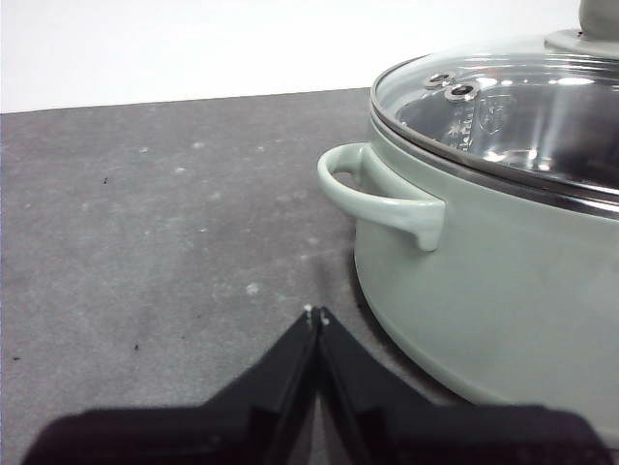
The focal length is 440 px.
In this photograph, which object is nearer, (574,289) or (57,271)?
(574,289)

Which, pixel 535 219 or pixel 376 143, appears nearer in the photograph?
pixel 535 219

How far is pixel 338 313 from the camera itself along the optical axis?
0.29 meters

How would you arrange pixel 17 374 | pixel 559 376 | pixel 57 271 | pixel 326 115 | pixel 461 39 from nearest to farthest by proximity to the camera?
pixel 559 376
pixel 17 374
pixel 57 271
pixel 326 115
pixel 461 39

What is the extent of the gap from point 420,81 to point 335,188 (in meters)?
0.16

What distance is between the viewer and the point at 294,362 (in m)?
0.10

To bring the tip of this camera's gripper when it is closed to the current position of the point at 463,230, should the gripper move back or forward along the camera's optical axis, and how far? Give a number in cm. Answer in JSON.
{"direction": "forward", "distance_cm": 4.6}

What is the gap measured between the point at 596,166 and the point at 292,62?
1.694 ft

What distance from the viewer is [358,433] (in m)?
0.07

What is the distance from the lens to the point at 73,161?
0.52 metres

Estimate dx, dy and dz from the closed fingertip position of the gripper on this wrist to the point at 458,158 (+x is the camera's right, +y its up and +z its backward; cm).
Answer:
(5.6, 5.6, -4.0)

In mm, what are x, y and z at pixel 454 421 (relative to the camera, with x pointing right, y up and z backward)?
(17, -24, -55)

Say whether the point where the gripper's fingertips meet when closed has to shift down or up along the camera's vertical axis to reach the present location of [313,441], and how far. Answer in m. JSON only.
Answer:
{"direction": "down", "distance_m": 0.076}

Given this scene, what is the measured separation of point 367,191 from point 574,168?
20.9 cm

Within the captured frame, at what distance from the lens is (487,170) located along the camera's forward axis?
16.6cm

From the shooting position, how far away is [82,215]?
41.3cm

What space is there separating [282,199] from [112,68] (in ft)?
1.41

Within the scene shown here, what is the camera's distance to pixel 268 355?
0.10 m

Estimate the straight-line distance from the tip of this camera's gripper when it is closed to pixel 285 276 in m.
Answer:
0.20

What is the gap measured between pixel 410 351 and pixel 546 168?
0.661ft

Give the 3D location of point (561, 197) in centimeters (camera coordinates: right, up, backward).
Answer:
(8.3, 1.2, -14.9)

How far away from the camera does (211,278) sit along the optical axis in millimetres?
329

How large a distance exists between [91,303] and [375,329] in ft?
0.65

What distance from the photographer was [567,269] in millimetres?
158

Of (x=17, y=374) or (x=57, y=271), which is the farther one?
(x=57, y=271)

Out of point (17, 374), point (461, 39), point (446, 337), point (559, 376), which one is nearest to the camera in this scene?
point (559, 376)

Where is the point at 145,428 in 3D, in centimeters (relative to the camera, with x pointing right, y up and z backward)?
(-2.1, -2.4, -5.4)
